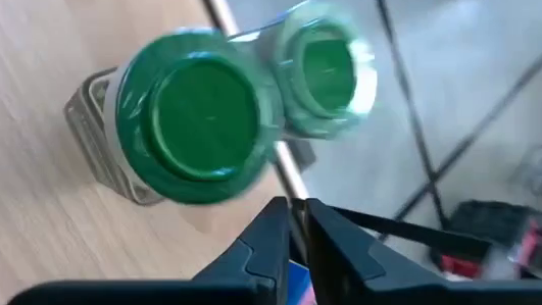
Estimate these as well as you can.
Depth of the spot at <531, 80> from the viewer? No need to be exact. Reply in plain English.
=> I'd estimate 2.7 m.
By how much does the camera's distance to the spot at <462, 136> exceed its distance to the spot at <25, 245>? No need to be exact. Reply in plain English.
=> Close to 1.9 m.
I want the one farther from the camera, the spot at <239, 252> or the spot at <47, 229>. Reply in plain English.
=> The spot at <47, 229> is more distant.
